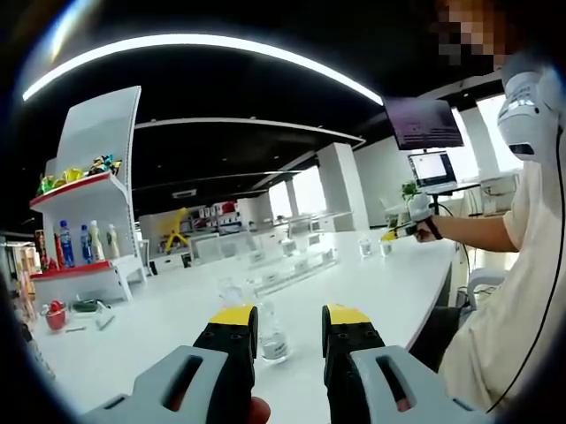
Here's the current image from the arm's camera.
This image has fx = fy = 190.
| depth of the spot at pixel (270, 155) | 4.92 m. |
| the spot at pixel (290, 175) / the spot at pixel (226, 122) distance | 3.15 m. |
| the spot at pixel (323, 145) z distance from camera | 5.00 m. |
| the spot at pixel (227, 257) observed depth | 1.29 m. |
